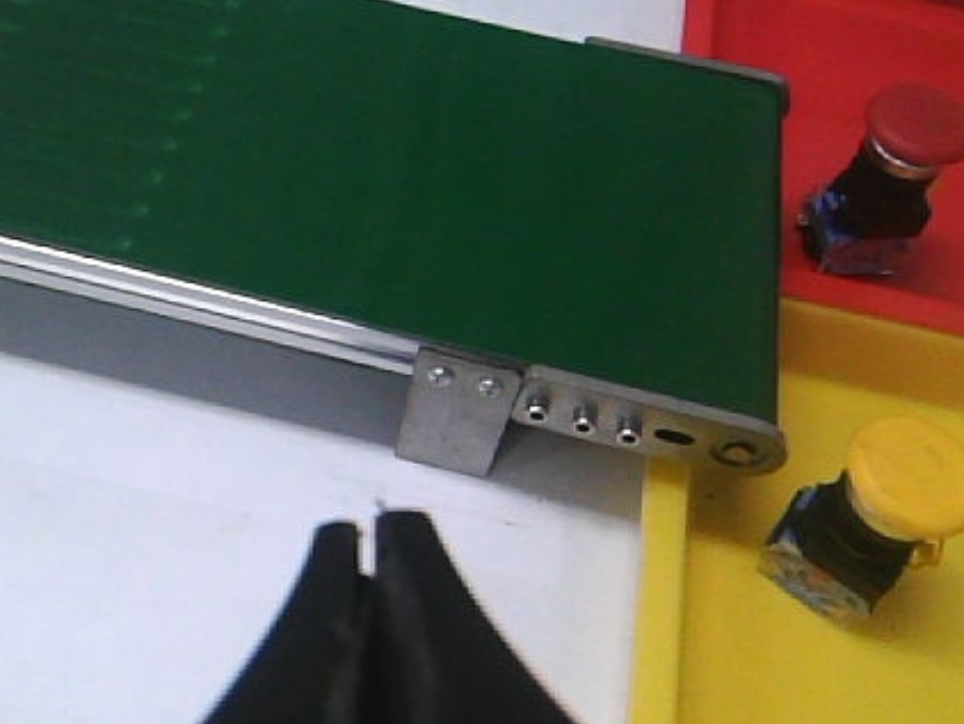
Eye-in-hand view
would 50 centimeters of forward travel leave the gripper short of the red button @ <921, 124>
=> no
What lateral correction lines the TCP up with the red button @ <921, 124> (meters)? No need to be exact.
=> It comes to 0.19 meters to the right.
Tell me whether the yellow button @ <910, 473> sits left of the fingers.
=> no
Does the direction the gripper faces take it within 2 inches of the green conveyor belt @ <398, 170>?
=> yes
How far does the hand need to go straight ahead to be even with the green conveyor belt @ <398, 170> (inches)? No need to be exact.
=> Roughly 11 inches.
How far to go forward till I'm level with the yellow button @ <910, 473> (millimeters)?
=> That'd be 184 millimeters.
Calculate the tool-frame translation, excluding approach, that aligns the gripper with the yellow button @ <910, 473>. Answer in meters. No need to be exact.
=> Go 0.15 meters to the right and 0.09 meters down.
